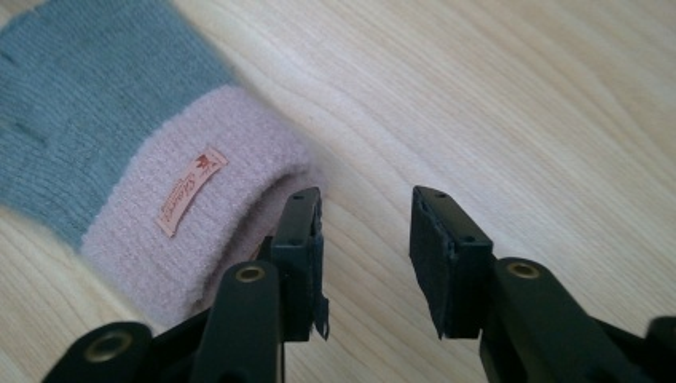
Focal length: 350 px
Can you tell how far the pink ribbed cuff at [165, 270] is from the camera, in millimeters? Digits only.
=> 110
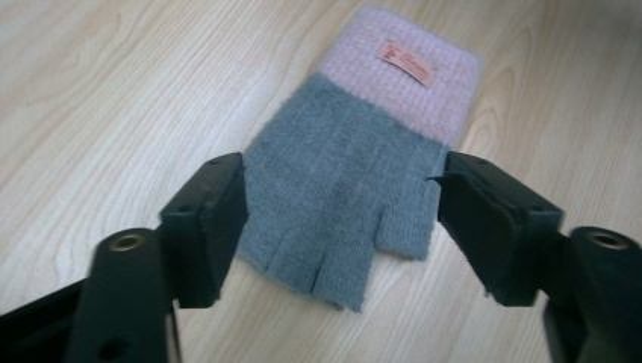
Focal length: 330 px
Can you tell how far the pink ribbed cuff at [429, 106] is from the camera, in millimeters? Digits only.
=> 173
